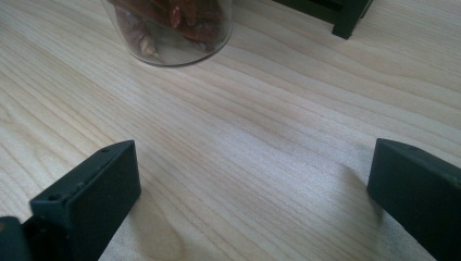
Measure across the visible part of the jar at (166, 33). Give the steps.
Physical size ≈ 5.7 cm
Edge pixels: (119, 33), (229, 33)
Apparent size = 229 − 119 = 110 px
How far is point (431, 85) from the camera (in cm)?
11.9
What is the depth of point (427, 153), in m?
0.068
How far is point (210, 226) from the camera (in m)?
0.089
